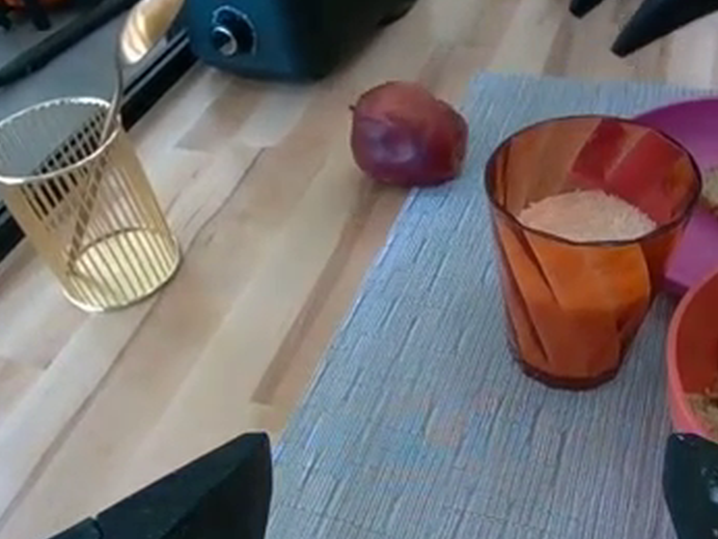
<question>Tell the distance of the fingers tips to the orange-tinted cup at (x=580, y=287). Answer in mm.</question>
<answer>187</answer>
